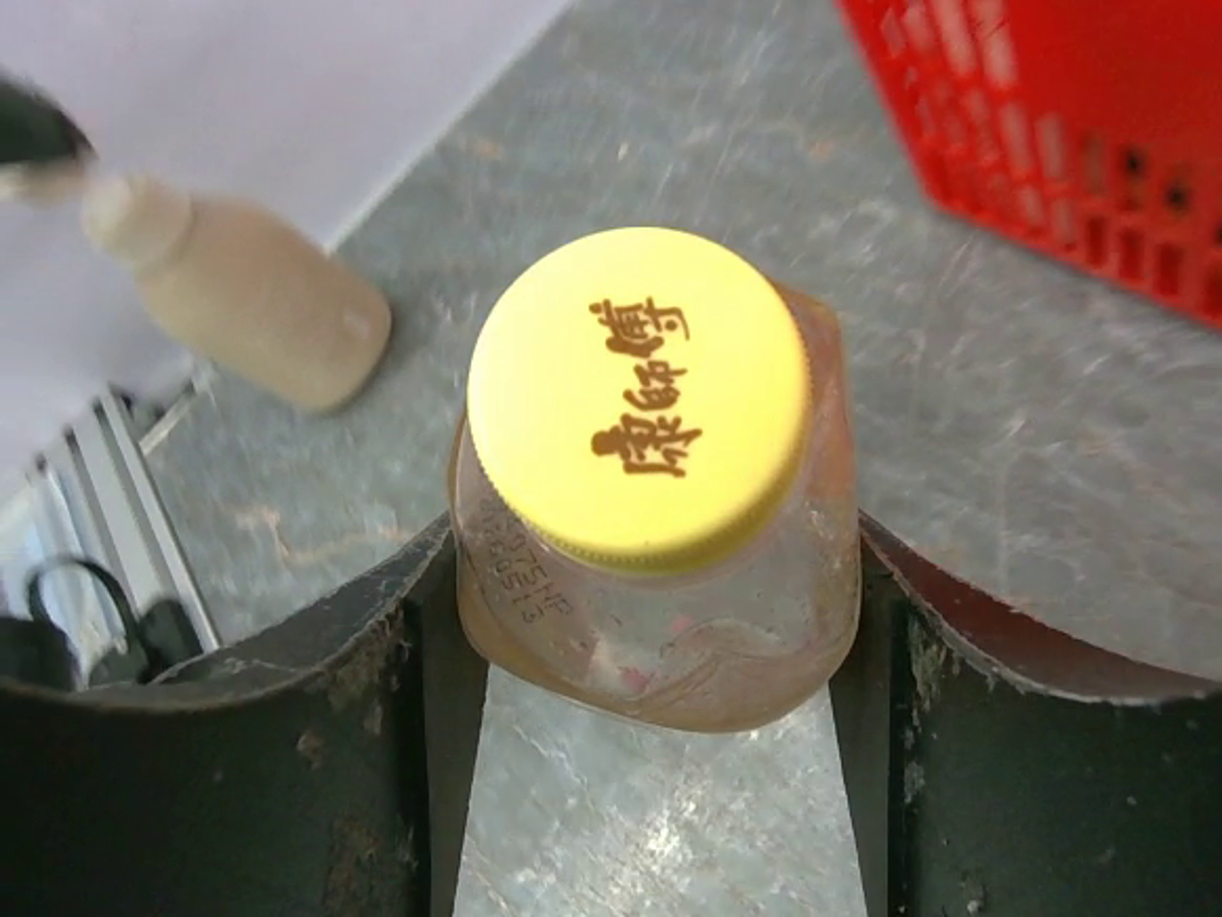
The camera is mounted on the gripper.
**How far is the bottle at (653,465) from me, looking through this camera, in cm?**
6.6 cm

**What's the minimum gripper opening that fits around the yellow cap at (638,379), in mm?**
30 mm

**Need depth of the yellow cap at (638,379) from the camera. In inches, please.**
2.7 in

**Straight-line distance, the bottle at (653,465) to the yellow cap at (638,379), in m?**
0.007 m

